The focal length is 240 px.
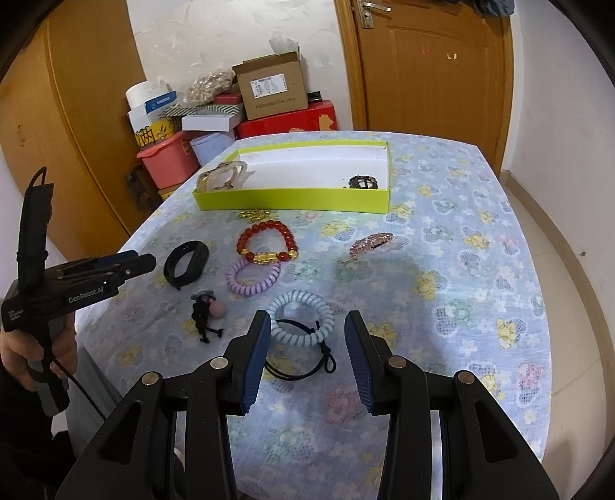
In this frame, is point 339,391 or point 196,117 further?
point 196,117

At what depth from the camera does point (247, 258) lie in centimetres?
23.0

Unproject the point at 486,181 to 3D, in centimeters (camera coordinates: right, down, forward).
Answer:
(28.3, -12.1, 27.7)

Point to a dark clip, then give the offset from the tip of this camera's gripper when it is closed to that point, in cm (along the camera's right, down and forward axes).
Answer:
[363, 182], offset (7.5, -13.7, 16.6)

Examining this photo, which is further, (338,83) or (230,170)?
(338,83)

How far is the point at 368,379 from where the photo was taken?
0.237 ft

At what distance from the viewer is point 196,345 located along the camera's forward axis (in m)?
0.185

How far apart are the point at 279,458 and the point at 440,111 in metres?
1.272

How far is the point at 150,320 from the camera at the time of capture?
0.693 ft

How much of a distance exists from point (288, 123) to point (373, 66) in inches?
17.92

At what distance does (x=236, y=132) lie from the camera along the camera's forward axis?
840 mm

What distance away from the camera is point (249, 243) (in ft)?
0.865

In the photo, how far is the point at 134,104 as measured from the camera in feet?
2.087

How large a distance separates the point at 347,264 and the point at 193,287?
0.163 m

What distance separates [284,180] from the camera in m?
0.348

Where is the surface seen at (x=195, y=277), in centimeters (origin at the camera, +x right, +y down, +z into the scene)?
(-12.2, 2.1, 23.8)

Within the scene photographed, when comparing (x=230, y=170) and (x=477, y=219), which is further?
(x=230, y=170)

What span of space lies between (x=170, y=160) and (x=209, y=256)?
798 mm
